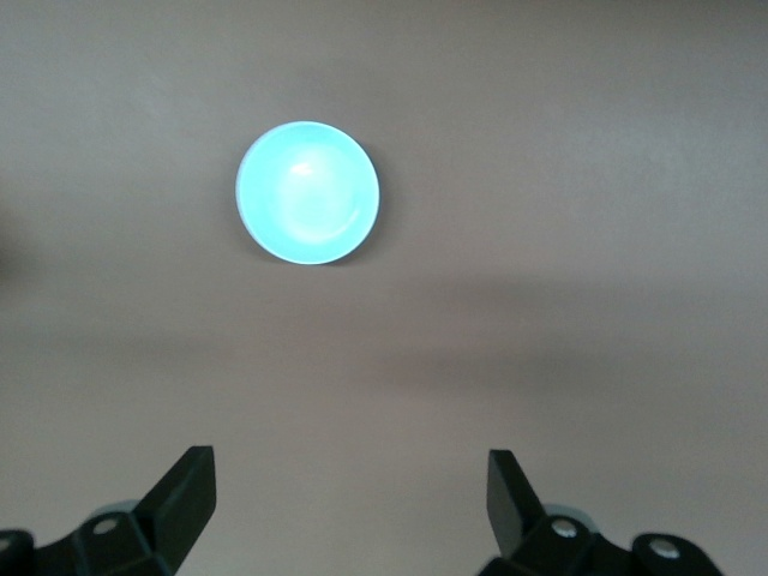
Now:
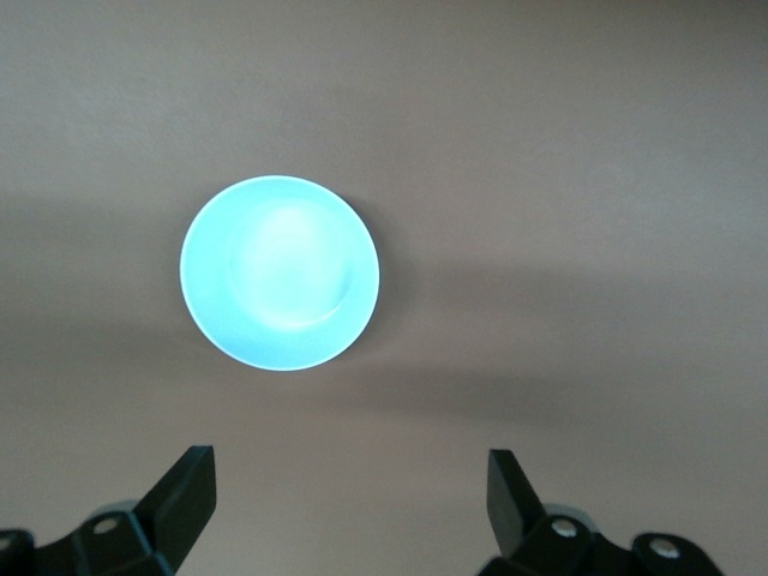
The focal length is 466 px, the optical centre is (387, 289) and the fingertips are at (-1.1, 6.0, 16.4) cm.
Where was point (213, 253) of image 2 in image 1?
[258, 183]
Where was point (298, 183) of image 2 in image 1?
[319, 127]
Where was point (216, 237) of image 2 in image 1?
[260, 170]
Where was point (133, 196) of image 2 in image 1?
[196, 147]
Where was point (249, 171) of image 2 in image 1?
[280, 124]
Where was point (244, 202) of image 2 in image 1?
[280, 144]
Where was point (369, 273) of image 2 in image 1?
[372, 194]
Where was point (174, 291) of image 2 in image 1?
[230, 217]
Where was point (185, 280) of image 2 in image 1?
[240, 199]
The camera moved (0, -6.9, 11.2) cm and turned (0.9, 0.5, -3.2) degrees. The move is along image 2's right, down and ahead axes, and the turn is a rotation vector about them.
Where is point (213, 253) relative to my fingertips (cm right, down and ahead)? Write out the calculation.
Same point in image 1: (258, 183)
Lens distortion: small
With the camera's turn undone = (258, 183) rotated by (-0.9, -0.5, 3.2) degrees = (260, 183)
Shift in y = 183 - 253 = -70 px
Pixels from centre = 183 - 289 = -106 px
Depth = (focal length × move down - pixels from centre × move ahead) / shift = (466 × (-6.9) - (-106) × 11.2) / (-70) = (-3215.4 - (-1187.2)) / (-70) = -2028.2 / (-70) = 29.0 cm
Right of the camera = (x - centre x) × depth / focal length = (213 - 387) × 29.0 / 466 = -10.8 cm
Down from the camera = (y - centre y) × depth / focal length = (253 - 289) × 29.0 / 466 = -2.2 cm
Offset = (right, down, depth) - fingertips = (-10.8, -2.2, 29.0) - (-1.1, 6.0, 16.4) = (-9.7, -8.2, 12.6) cm
Would the fingertips close on that exact spot? no
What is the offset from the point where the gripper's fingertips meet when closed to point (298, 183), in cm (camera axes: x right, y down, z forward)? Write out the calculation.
Same point in image 1: (319, 127)
Lens distortion: small
With the camera's turn undone = (319, 127) rotated by (-0.9, -0.5, 3.2) degrees = (324, 131)
Shift in y = 131 - 183 = -52 px
Pixels from centre = 131 - 289 = -158 px
Depth = (focal length × move down - pixels from centre × move ahead) / shift = (466 × (-6.9) - (-158) × 11.2) / (-52) = (-3215.4 - (-1769.6)) / (-52) = -1445.8 / (-52) = 27.8 cm
Right of the camera = (x - centre x) × depth / focal length = (298 - 387) × 27.8 / 466 = -5.3 cm
Down from the camera = (y - centre y) × depth / focal length = (183 - 289) × 27.8 / 466 = -6.3 cm
Offset = (right, down, depth) - fingertips = (-5.3, -6.3, 27.8) - (-1.1, 6.0, 16.4) = (-4.2, -12.3, 11.4) cm
Would the fingertips close on that exact spot? no
